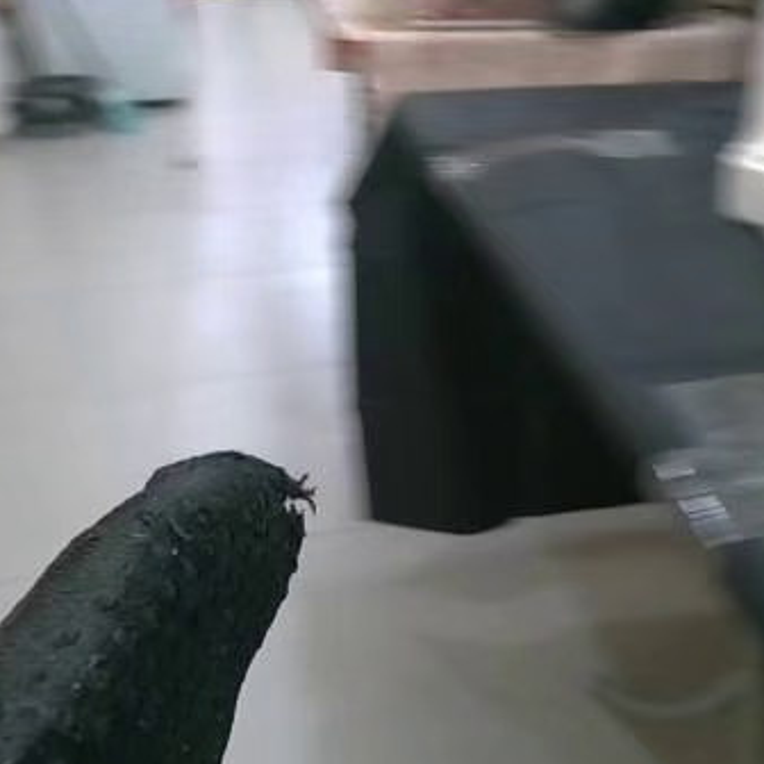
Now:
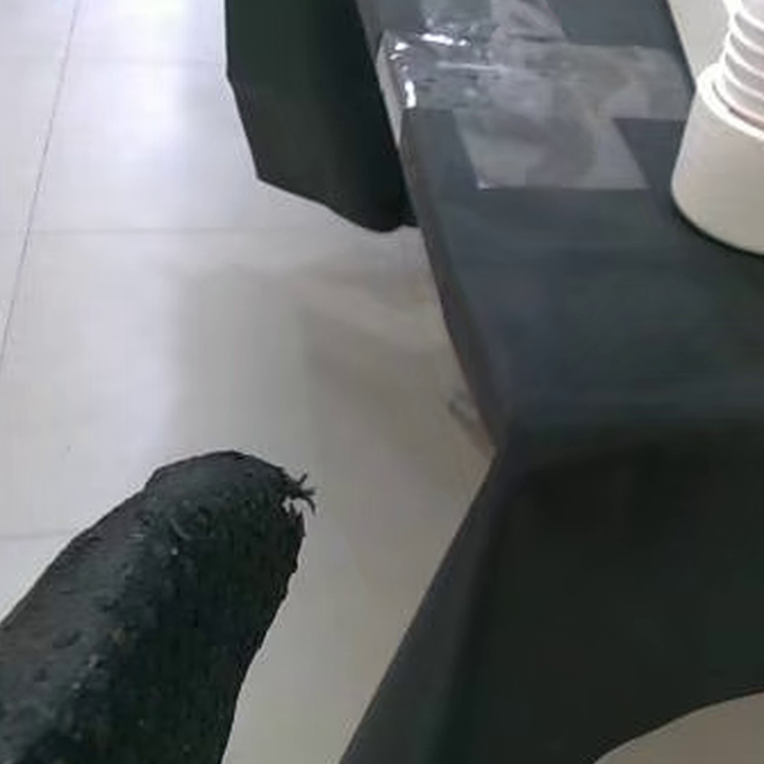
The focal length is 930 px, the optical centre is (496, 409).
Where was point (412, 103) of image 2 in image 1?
[737, 537]
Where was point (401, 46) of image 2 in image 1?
[692, 470]
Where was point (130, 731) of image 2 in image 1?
on the gripper
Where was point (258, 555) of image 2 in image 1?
on the gripper
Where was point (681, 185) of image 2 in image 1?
out of view
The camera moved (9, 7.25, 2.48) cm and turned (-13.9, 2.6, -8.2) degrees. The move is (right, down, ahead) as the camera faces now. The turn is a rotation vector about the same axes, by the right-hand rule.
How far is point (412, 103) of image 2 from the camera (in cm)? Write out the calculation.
Same point in image 1: (737, 537)
Lens distortion: small
With the camera's turn undone = (737, 537) rotated by (13.9, -2.6, 8.2) degrees = (686, 340)
Disparity in x = 686 - 412 = 274 px
Pixels from centre = 686 - 496 = 190 px
Depth = (focal length * move right - pixels from centre * move ahead) / disparity = (930 * 9 - 190 * 2.48) / 274 = (8370 - 471.2) / 274 = 7898.8 / 274 = 28.8 cm
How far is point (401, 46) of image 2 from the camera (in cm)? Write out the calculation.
Same point in image 1: (692, 470)
Lens distortion: small
With the camera's turn undone = (692, 470) rotated by (13.9, -2.6, 8.2) degrees = (656, 268)
Disparity in x = 656 - 401 = 255 px
Pixels from centre = 656 - 496 = 160 px
Depth = (focal length * move right - pixels from centre * move ahead) / disparity = (930 * 9 - 160 * 2.48) / 255 = (8370 - 396.8) / 255 = 7973.2 / 255 = 31.3 cm
